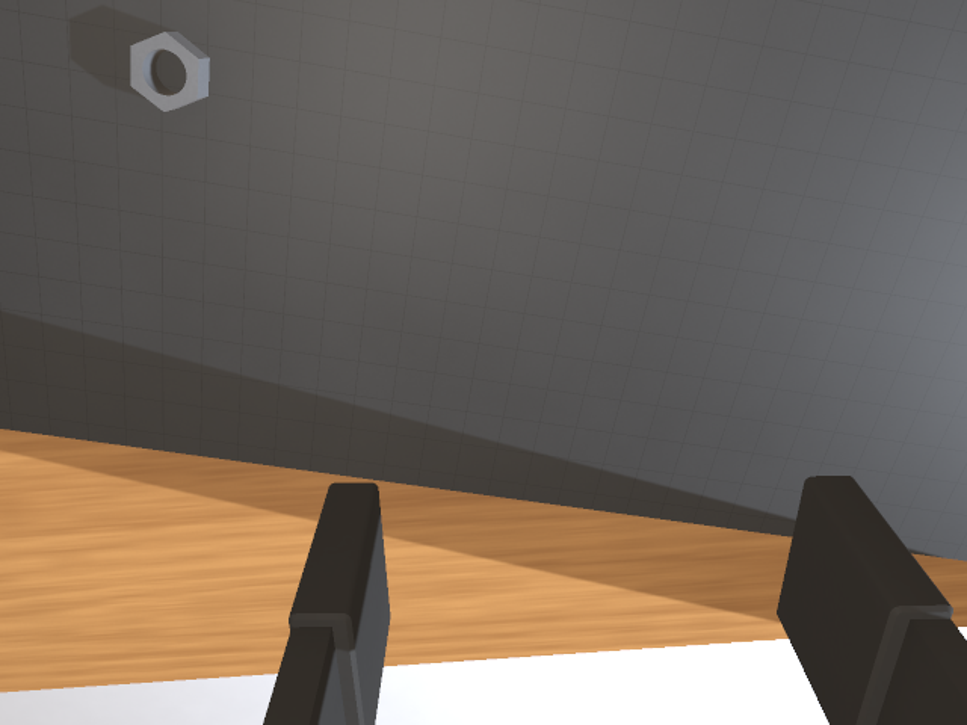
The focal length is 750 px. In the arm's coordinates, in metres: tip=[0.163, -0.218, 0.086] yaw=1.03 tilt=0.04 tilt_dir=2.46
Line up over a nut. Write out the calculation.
Nut: at (148, 76)
Spot straight below the gripper: (532, 295)
Error right in the image ≈ -0.095 m
Error up in the image ≈ 0.061 m
Image right, in the arm's axes = (cos(yaw), sin(yaw)) = (cos(1.03), sin(1.03)) = (0.515, 0.857)
Image up, in the arm's axes = (-sin(yaw), cos(yaw)) = (-0.857, 0.515)
Move = error right * image right + error up * image up = -0.095 * (0.515, 0.857) + 0.061 * (-0.857, 0.515) = (-0.101, -0.050) m
New position = tip + move = (0.163, -0.218) + (-0.101, -0.050) = (0.062, -0.268) m
Distance to move = sqrt((-0.101)^2 + (-0.050)^2) = 0.113 m
Already lined up (within 0.02 m)? 0.113 >= 0.02, so no
